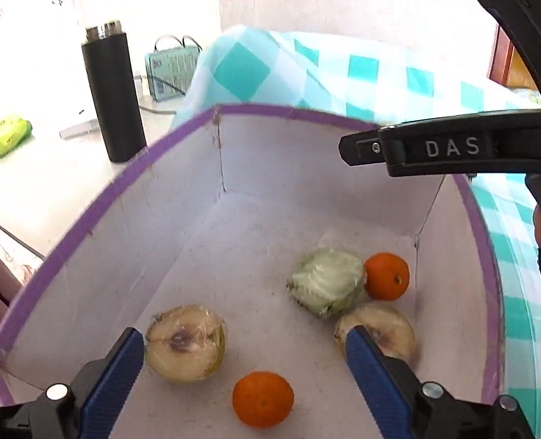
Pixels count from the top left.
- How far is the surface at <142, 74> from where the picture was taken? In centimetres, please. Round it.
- 60 cm
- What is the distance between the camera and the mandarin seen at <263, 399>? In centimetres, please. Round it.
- 16 cm
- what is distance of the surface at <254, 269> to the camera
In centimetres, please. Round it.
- 28 cm
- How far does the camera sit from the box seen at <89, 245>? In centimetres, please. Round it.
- 17 cm
